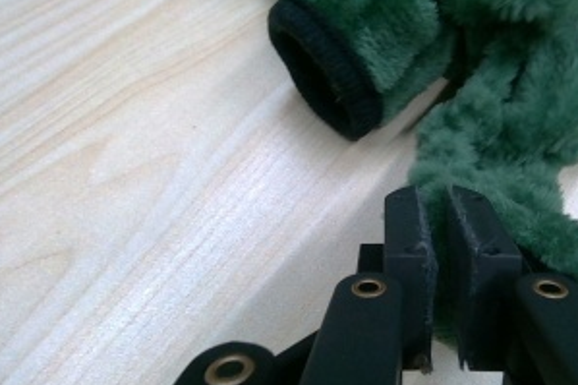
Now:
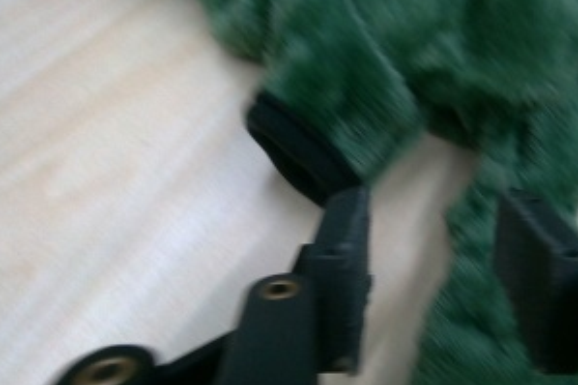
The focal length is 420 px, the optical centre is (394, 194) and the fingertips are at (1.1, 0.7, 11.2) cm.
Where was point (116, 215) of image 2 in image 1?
[163, 201]
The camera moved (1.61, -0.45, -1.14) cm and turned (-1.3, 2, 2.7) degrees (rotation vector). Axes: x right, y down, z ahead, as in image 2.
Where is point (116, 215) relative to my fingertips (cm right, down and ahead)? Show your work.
Match in image 1: (163, 201)
Lens distortion: small
Corrected for the turn = (163, 201) rotated by (1.3, -2, -2.7) degrees = (144, 203)
Parallax in x = 144 - 116 = 28 px
Pixels from centre = 144 - 394 = -250 px
Depth = (focal length * move right - pixels from centre * move ahead) / parallax = (420 * 1.61 - (-250) * (-1.14)) / 28 = (676.2 - 285) / 28 = 391.2 / 28 = 14.0 cm
Right of the camera = (x - centre x) * depth / focal length = (116 - 394) * 14.0 / 420 = -9.3 cm
Down from the camera = (y - centre y) * depth / focal length = (215 - 194) * 14.0 / 420 = 0.7 cm
From the fingertips = (right, down, depth) - fingertips = (-9.3, 0.7, 14.0) - (1.1, 0.7, 11.2) = (-10.4, 0.0, 2.8) cm
Between the fingers? no
